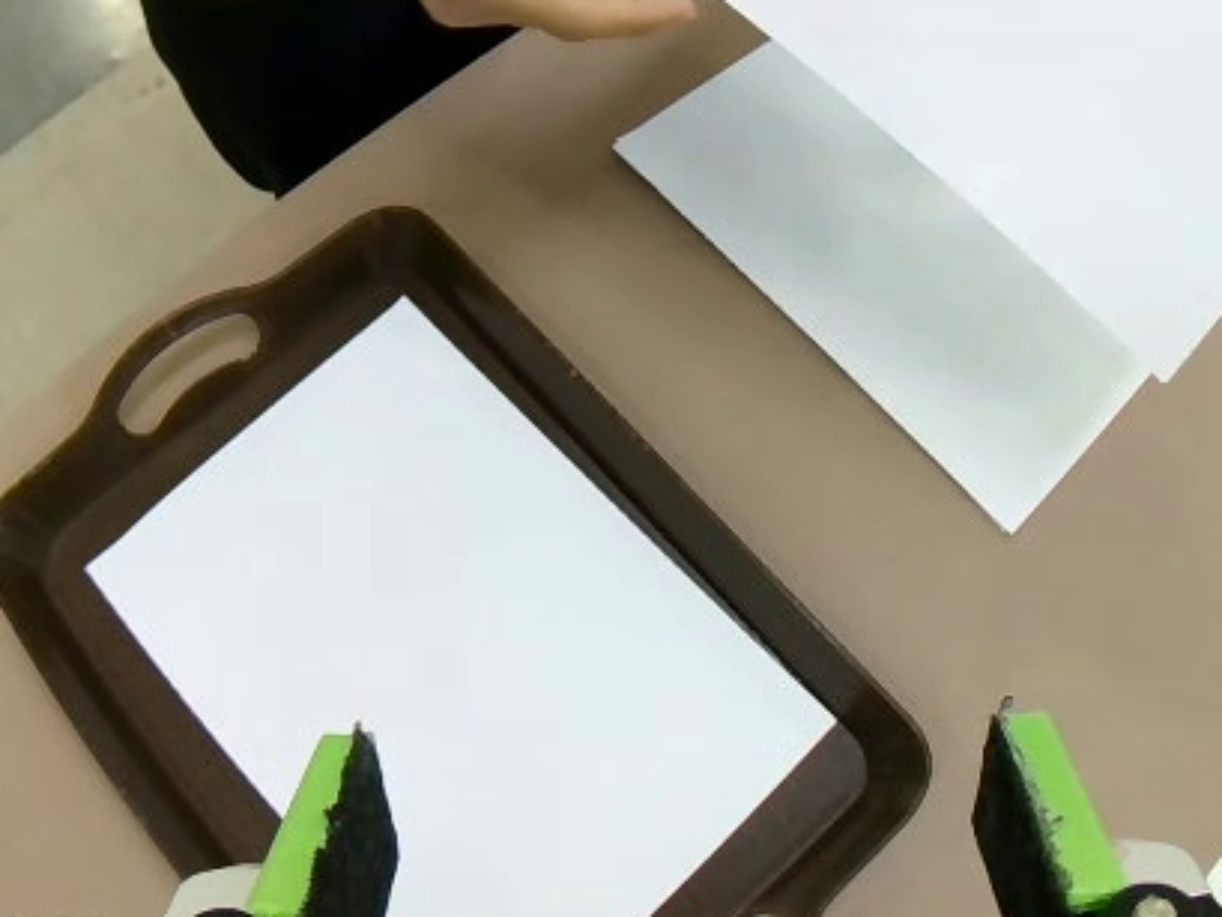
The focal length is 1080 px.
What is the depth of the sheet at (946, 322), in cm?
60.7
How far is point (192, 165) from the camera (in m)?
1.582
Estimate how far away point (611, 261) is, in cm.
56.0
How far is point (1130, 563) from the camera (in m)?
0.519
